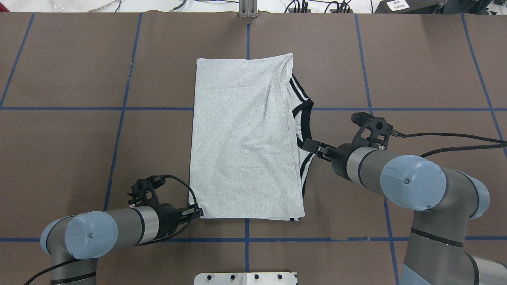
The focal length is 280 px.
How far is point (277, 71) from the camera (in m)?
0.899
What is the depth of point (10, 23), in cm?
101.7
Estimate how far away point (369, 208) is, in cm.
79.1
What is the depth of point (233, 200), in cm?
78.3
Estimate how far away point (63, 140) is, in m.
0.855
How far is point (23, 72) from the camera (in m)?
0.936
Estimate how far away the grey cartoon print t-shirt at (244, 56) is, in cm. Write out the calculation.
Actual span ≈ 32.3 cm
Edges: (196, 59), (292, 53)
Span in pixels = √((292 - 196)² + (59 - 53)²) = 96 px
Distance from the camera = focal length · actual span / span in pixels = 280 · 32.3 / 96 = 94.2 cm
